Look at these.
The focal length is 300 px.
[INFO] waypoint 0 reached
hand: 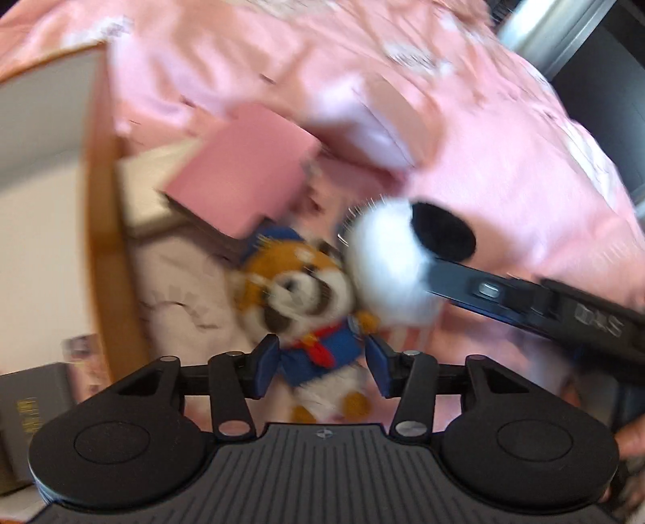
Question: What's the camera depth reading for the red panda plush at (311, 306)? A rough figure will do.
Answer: about 16 cm

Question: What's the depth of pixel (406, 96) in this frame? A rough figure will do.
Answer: about 32 cm

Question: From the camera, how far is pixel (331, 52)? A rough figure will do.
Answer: about 32 cm

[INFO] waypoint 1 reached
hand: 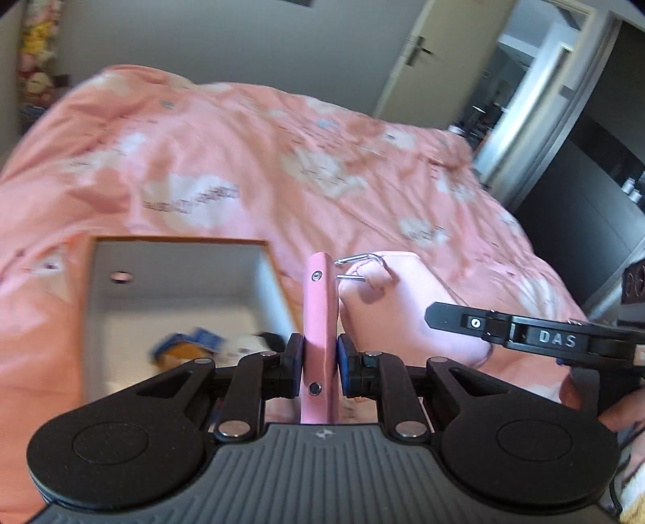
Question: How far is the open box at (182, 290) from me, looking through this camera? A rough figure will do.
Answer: about 37 cm

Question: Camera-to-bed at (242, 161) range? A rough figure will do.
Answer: about 52 cm

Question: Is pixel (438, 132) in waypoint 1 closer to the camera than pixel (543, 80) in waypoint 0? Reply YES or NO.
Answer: NO

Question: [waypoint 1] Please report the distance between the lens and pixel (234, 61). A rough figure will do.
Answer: about 149 cm

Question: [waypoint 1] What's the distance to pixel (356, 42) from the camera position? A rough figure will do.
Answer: about 161 cm

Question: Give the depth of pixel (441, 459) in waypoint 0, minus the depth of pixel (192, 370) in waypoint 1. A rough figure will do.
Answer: -4 cm

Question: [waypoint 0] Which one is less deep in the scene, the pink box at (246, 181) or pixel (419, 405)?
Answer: pixel (419, 405)

